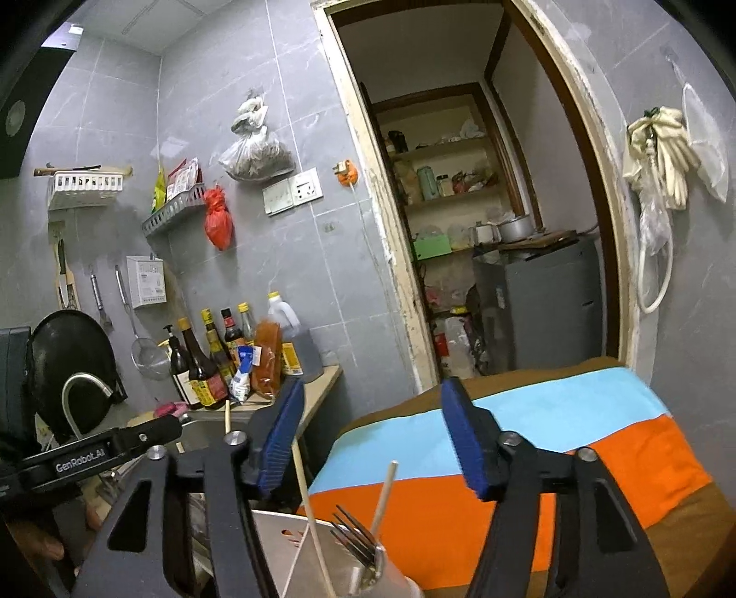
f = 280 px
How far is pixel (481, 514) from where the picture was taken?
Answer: 8.9 in.
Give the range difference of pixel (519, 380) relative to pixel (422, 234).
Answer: -56.9 in.
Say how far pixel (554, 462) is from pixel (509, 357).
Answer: 49.4 in.
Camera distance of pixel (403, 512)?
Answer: 10.3 in.
